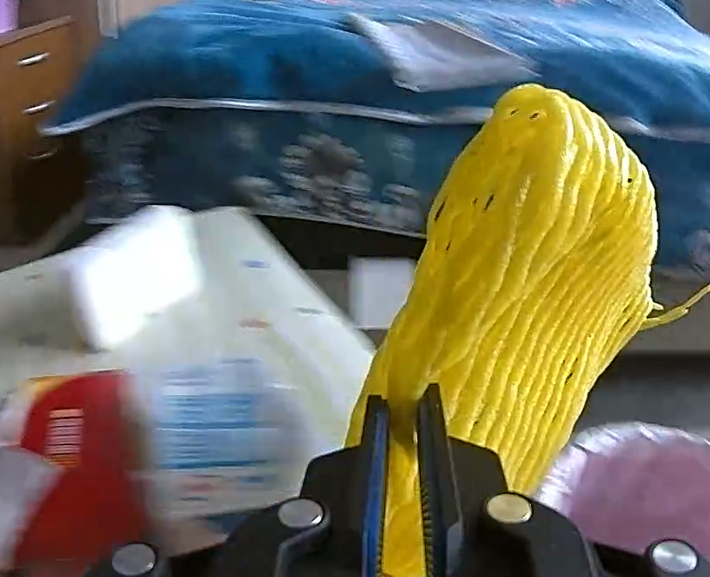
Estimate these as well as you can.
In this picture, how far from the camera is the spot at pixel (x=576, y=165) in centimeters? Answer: roughly 12.0 cm
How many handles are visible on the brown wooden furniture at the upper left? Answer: Three handles are visible on the brown wooden furniture.
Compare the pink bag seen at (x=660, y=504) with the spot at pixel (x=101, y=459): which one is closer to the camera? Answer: the spot at pixel (x=101, y=459)
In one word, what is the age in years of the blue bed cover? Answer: The age of the bed cover cannot be determined from the photo.
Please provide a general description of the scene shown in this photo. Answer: A dark gripper holds a bundle of yellow, cord-like strands in what appears to be a bedroom. A bed with a blue patterned cover stands in the background, beside a brown wooden piece of furniture. Blurred white and red items lie to the left, and a pink container with a pale, crinkled rim is at the lower right.
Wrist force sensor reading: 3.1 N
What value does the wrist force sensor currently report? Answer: The wrist force sensor reports 3.1 N.
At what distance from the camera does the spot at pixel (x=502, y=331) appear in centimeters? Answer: roughly 12.3 cm
